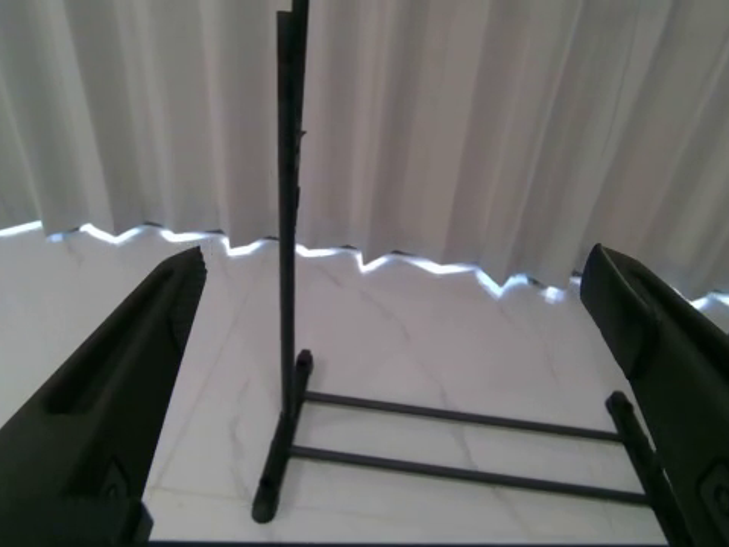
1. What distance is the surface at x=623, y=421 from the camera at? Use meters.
1.066 m
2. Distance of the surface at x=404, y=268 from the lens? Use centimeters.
155.6 cm
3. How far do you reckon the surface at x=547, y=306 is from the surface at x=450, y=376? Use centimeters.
46.2 cm
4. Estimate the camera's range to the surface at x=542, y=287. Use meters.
1.531 m
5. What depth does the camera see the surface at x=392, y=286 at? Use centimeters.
146.0 cm
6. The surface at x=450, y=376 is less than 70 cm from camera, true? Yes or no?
No
